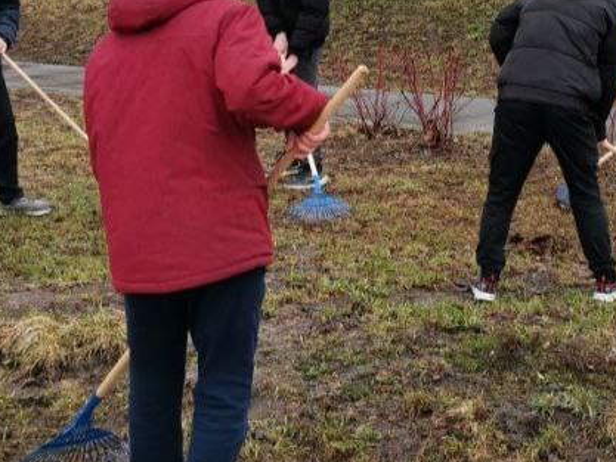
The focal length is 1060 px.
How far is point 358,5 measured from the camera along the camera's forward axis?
1752cm

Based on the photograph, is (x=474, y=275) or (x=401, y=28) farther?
(x=401, y=28)

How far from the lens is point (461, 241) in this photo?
6070 mm

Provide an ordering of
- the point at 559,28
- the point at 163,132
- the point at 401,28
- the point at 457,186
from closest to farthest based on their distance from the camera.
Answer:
the point at 163,132, the point at 559,28, the point at 457,186, the point at 401,28

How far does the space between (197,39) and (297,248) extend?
3.57 metres

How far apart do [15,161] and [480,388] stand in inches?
153

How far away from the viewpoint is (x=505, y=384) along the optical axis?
13.2 feet

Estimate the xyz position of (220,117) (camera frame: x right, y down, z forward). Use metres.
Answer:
(-0.20, -0.27, 2.59)

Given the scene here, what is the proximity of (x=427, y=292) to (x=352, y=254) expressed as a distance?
0.76 metres

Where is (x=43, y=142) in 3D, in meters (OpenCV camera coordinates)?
(-2.27, -0.79, 9.68)

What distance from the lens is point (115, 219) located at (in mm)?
2670

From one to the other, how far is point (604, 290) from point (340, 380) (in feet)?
4.94

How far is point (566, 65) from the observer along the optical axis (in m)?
4.69

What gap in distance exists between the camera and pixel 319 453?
11.9ft

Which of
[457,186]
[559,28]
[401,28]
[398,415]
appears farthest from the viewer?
[401,28]

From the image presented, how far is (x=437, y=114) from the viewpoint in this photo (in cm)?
960

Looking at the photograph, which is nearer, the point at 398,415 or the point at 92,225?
the point at 398,415

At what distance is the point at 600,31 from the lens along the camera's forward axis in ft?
15.7

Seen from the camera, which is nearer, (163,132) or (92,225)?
(163,132)

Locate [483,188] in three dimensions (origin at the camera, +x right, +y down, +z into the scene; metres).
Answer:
(1.25, -0.30, 7.46)

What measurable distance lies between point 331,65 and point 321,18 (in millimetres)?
8923

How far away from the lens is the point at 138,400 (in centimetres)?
281

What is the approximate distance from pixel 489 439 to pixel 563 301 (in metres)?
1.53
